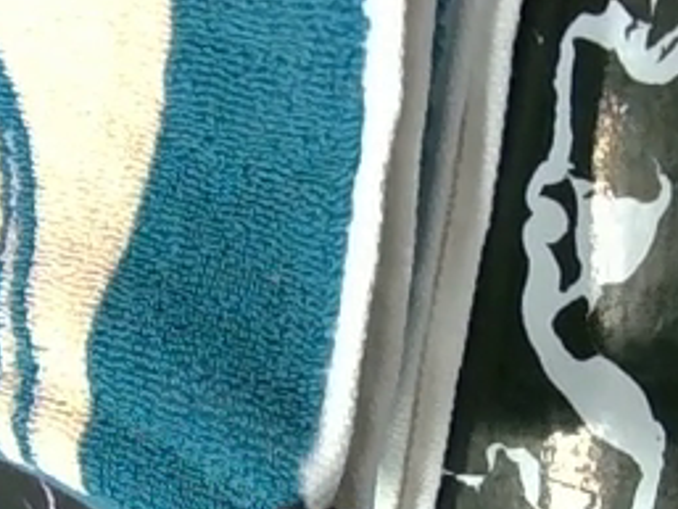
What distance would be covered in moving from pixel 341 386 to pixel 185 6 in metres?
0.071

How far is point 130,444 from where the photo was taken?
0.654ft

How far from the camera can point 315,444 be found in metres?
0.174

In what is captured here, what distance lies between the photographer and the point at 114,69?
0.648 feet

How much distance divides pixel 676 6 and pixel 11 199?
0.134 m

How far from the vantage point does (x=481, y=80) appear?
0.547 feet

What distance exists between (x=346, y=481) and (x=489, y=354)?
0.033 metres

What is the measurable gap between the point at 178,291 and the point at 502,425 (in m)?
0.064

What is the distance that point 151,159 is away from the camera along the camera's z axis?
19.4 centimetres

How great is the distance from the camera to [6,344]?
0.718 ft

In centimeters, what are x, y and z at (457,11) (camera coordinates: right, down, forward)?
(1.8, -3.7, 16.6)

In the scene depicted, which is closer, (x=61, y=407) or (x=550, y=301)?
(x=550, y=301)

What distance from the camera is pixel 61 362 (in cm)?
20.9

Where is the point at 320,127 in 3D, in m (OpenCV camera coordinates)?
(-0.003, -0.020, 0.172)

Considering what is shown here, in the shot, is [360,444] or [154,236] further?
[154,236]

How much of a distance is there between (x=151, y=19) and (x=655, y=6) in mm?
87

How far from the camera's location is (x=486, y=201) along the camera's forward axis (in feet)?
0.561

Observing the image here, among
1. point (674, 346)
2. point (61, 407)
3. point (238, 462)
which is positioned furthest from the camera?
point (61, 407)

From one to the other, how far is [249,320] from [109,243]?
0.119ft

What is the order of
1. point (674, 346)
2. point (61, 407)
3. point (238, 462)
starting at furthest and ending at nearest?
point (61, 407)
point (238, 462)
point (674, 346)

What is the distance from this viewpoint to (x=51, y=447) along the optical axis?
21.2cm

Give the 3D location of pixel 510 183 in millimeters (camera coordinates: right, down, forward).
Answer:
(28, -11, 171)
